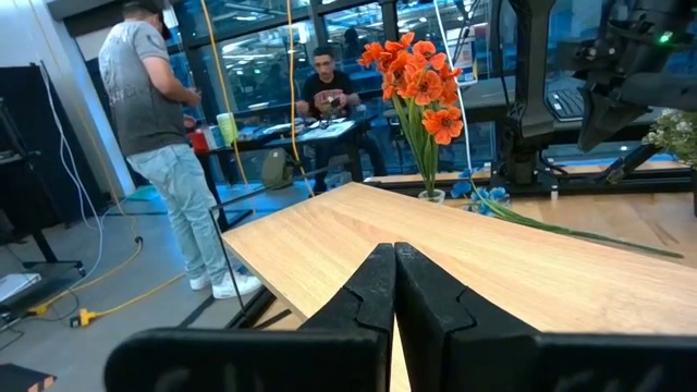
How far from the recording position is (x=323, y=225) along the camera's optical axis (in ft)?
1.26

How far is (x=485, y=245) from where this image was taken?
289 millimetres

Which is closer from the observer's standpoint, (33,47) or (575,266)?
(575,266)

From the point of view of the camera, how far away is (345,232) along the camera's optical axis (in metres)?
0.36

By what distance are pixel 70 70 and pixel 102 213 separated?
1510 millimetres

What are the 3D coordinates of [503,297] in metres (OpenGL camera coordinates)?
(0.098, -0.063, -0.226)

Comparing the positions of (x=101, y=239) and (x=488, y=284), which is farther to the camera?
(x=101, y=239)

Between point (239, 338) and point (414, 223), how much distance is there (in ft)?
1.06

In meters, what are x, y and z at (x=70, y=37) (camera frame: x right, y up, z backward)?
(-2.927, 1.682, -3.625)

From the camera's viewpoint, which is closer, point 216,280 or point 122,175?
point 216,280

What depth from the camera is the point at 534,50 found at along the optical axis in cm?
60.1

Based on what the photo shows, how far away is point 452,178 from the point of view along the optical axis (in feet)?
2.77

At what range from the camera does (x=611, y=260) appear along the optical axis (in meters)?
0.24

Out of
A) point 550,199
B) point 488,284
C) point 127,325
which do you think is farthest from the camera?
point 127,325

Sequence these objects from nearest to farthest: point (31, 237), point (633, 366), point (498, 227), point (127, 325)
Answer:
point (633, 366), point (498, 227), point (127, 325), point (31, 237)

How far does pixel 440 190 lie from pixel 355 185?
1.280 ft

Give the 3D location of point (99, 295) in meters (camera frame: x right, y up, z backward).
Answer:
(-1.652, -0.632, -2.285)

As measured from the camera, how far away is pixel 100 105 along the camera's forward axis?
385.8 centimetres

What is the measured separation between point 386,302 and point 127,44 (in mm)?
1849

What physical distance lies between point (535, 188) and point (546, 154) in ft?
0.74

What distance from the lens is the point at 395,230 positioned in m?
0.34

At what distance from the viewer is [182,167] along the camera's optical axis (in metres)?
1.69

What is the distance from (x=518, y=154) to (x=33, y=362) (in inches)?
95.07
